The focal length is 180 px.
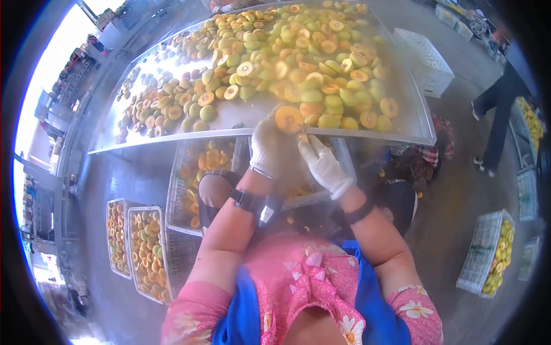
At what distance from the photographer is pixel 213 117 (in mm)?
574

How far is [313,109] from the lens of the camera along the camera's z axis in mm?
484

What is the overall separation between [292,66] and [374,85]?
293 millimetres

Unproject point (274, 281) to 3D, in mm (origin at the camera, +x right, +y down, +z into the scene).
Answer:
(-12, 145, 213)

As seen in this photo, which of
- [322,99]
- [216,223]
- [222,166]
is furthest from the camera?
[222,166]

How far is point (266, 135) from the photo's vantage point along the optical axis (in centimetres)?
36.0

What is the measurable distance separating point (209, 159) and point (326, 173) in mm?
539

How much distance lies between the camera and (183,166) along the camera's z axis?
2.593ft

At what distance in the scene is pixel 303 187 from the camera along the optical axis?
68.5 centimetres

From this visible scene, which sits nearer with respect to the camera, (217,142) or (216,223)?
(216,223)

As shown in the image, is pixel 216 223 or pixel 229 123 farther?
pixel 229 123

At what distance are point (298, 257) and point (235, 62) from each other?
2.345 ft

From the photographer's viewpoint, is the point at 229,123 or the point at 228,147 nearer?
the point at 229,123

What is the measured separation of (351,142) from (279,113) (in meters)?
0.336

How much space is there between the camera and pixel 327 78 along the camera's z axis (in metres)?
0.477

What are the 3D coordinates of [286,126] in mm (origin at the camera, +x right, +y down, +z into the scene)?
(7, -113, 384)

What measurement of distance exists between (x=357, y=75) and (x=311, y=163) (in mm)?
418

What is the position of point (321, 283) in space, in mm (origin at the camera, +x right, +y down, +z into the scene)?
(58, 161, 227)

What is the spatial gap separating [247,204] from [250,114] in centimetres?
34.1

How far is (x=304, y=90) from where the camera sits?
0.467m

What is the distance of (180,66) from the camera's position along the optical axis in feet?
2.504

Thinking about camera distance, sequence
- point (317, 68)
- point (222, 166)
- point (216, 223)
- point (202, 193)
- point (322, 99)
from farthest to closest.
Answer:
point (222, 166)
point (317, 68)
point (322, 99)
point (202, 193)
point (216, 223)

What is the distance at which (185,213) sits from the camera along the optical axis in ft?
2.475
